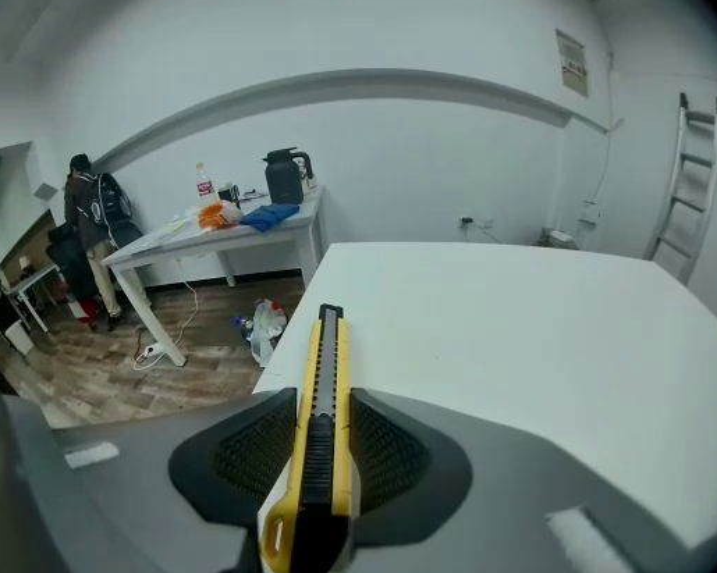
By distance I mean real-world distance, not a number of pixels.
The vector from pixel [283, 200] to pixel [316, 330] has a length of 29.7 in.
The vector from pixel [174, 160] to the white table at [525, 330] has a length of 74.9 in.
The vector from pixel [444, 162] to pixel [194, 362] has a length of 80.5 in.
